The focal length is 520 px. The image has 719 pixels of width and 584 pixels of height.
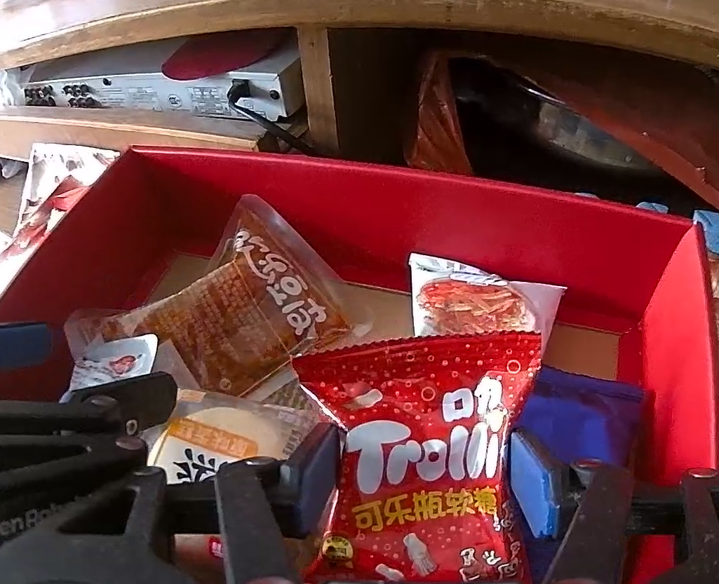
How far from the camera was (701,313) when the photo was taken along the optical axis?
0.492 ft

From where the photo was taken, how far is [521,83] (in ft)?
1.01

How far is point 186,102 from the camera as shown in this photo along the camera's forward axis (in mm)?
337

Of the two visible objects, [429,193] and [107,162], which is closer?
[429,193]

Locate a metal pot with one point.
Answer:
(584,130)

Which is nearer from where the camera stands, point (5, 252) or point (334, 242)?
point (334, 242)

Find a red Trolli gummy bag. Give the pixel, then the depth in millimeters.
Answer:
[427,451], 133 millimeters

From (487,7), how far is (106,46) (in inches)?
8.59

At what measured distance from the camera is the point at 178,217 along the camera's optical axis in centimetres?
27.8

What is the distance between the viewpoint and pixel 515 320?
0.20 m

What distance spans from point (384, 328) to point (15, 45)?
0.33m

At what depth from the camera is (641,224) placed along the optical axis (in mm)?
185

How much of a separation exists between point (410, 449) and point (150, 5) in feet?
0.90

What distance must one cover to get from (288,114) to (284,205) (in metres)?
0.10

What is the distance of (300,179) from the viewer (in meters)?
0.23

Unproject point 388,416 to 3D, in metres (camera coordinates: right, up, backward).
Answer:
(0.007, -0.034, -0.139)

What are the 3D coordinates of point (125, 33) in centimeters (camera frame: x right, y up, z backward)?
(-13.8, 14.9, -25.4)

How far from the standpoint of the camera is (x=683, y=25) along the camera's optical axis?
6.81 inches

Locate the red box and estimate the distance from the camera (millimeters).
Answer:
[682, 334], 163 millimeters

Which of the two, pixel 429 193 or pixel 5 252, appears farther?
pixel 5 252
